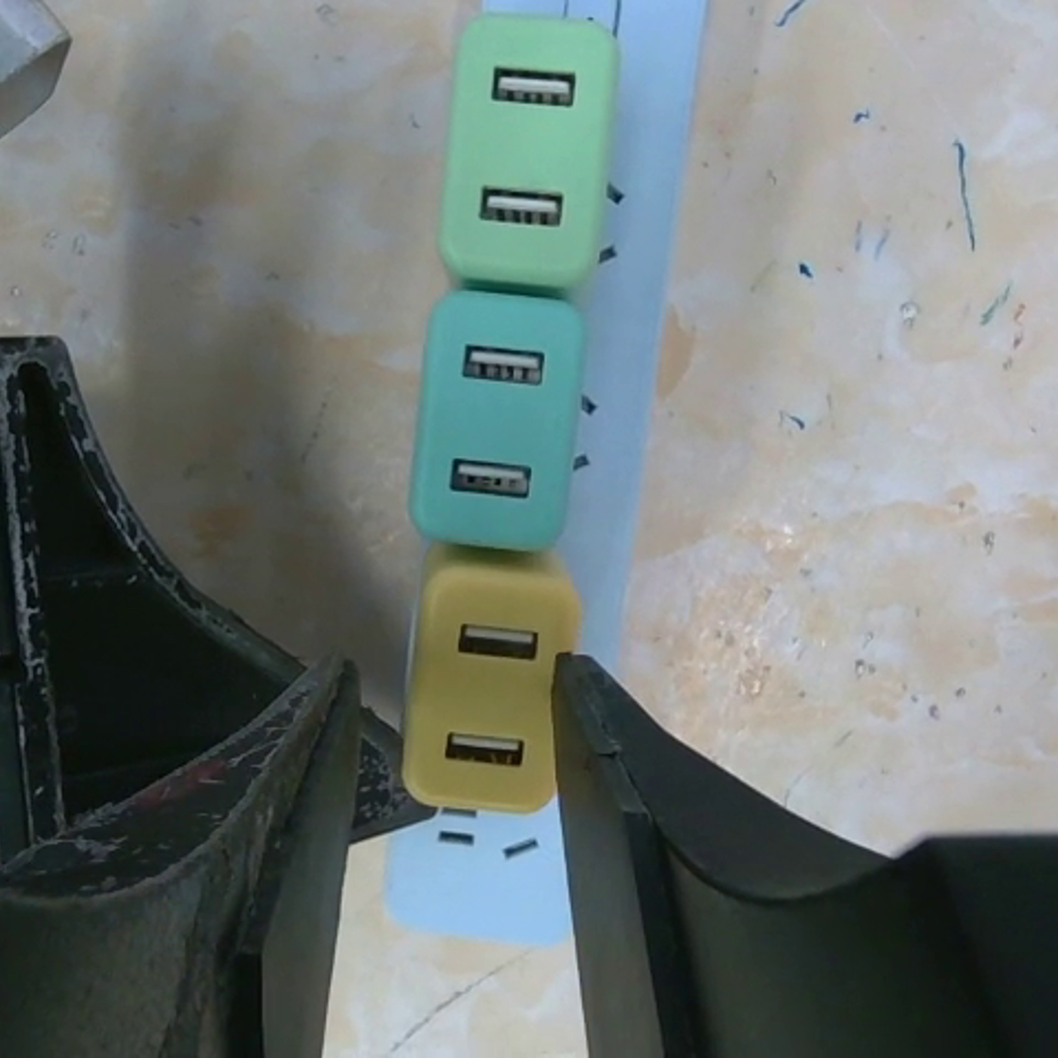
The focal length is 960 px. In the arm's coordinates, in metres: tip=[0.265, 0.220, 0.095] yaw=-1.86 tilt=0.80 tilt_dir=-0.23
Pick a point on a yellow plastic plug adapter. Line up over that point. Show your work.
Yellow plastic plug adapter: pixel (501, 607)
Spot straight below the gripper: (463, 658)
Error right in the image ~ 0.006 m
Error up in the image ~ 0.008 m
Image right, in the arm's axes = (cos(yaw), sin(yaw)) = (cos(-1.86), sin(-1.86)) = (-0.285, -0.958)
Image up, in the arm's axes = (-sin(yaw), cos(yaw)) = (0.958, -0.285)
Move = error right * image right + error up * image up = 0.006 * (-0.285, -0.958) + 0.008 * (0.958, -0.285) = (0.006, -0.008) m
Goal = tip + move = (0.265, 0.220) + (0.006, -0.008) = (0.271, 0.212) m
Distance to move = sqrt(0.006**2 + (-0.008)**2) = 0.010 m
Lined up before moving (within 0.02 m)? 0.010 < 0.02, so yes
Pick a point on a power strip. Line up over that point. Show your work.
Power strip: pixel (474, 865)
Spot straight below the gripper: (463, 658)
Error right in the image ~ 0.000 m
Error up in the image ~ -0.056 m
Image right, in the arm's axes = (cos(yaw), sin(yaw)) = (cos(-1.86), sin(-1.86)) = (-0.285, -0.958)
Image up, in the arm's axes = (-sin(yaw), cos(yaw)) = (0.958, -0.285)
Move = error right * image right + error up * image up = 0.000 * (-0.285, -0.958) + (-0.056) * (0.958, -0.285) = (-0.054, 0.016) m
Goal = tip + move = (0.265, 0.220) + (-0.054, 0.016) = (0.211, 0.236) m
Distance to move = sqrt((-0.054)**2 + 0.016**2) = 0.056 m
Lined up before moving (within 0.02 m)? 0.056 >= 0.02, so no
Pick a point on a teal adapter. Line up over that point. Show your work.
Teal adapter: pixel (501, 369)
Spot straight below the gripper: (463, 658)
Error right in the image ~ 0.006 m
Error up in the image ~ 0.047 m
Image right, in the arm's axes = (cos(yaw), sin(yaw)) = (cos(-1.86), sin(-1.86)) = (-0.285, -0.958)
Image up, in the arm's axes = (-sin(yaw), cos(yaw)) = (0.958, -0.285)
Move = error right * image right + error up * image up = 0.006 * (-0.285, -0.958) + 0.047 * (0.958, -0.285) = (0.043, -0.019) m
Goal = tip + move = (0.265, 0.220) + (0.043, -0.019) = (0.308, 0.201) m
Distance to move = sqrt(0.043**2 + (-0.019)**2) = 0.047 m
Lined up before moving (within 0.02 m)? 0.047 >= 0.02, so no
